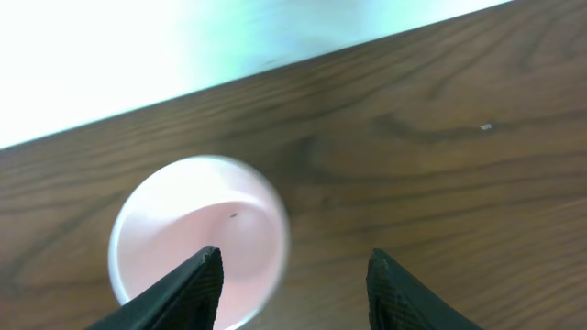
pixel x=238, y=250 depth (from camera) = 20 cm
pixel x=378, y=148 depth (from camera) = 22 cm
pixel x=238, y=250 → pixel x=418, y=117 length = 16 cm
